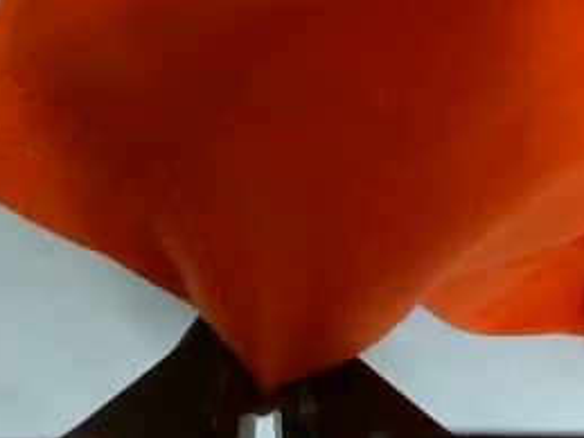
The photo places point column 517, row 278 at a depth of 152 mm.
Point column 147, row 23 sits 99 mm from the camera.
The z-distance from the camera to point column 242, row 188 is 114 mm.
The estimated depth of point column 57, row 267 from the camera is 133 mm.
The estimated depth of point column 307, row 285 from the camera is 119 mm.
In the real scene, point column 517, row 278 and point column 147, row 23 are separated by 82 mm, point to point.
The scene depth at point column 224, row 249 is 116 mm.
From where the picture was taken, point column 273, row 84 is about 108 mm away.
